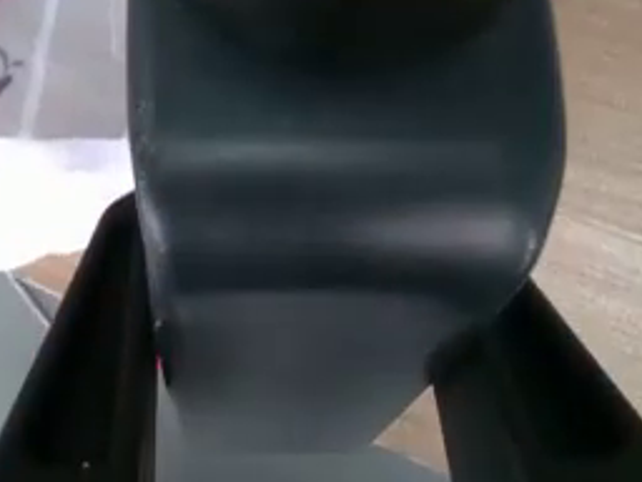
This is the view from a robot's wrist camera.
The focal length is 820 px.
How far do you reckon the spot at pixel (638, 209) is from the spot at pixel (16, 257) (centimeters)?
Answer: 31 centimetres
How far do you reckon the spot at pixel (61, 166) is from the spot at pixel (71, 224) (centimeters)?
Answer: 3 centimetres
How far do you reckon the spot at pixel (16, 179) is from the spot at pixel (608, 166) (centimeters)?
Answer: 30 centimetres
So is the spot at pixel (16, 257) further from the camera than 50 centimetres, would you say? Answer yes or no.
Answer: no
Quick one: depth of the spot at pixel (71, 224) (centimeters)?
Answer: 42 centimetres
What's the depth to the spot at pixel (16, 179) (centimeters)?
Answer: 43 centimetres
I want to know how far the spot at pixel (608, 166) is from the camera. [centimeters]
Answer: 40 centimetres
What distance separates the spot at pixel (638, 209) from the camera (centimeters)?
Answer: 40 centimetres
